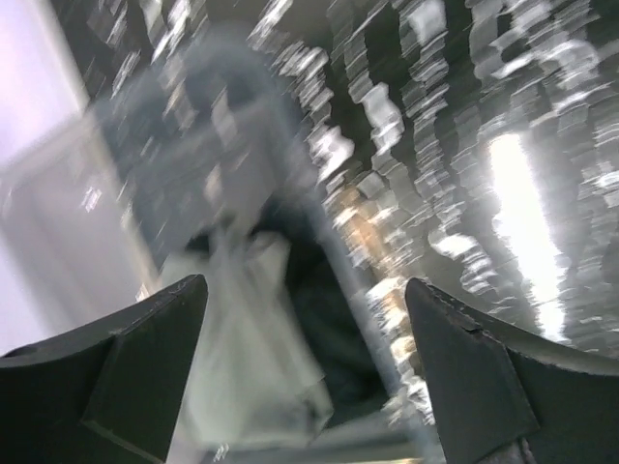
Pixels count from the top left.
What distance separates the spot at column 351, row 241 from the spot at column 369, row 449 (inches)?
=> 8.7 inches
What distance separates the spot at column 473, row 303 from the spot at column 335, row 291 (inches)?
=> 5.3 inches
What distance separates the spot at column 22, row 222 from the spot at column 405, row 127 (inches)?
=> 14.5 inches
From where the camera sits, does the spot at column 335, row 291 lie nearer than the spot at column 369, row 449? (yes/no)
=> Yes
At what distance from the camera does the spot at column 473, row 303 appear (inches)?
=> 13.6 inches
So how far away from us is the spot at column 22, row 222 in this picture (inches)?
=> 14.1 inches
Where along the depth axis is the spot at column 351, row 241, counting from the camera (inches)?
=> 14.2 inches
